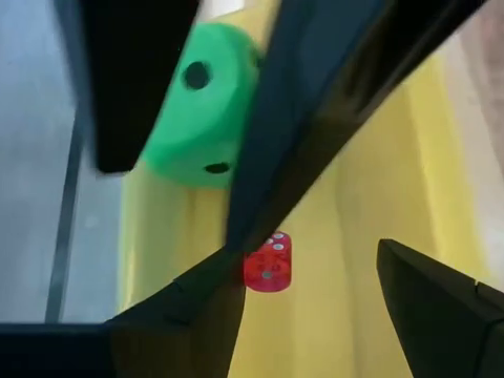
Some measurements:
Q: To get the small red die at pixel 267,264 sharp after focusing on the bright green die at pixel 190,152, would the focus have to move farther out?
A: no
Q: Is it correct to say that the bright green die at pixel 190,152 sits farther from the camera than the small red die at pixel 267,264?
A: yes
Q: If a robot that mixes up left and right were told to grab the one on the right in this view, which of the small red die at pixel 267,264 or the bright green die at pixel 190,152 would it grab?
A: the bright green die
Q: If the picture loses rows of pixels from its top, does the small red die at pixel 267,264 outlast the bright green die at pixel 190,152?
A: yes
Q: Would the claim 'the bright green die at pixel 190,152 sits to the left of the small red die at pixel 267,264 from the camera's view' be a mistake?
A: no
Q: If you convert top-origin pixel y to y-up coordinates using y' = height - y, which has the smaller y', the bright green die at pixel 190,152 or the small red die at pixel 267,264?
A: the small red die
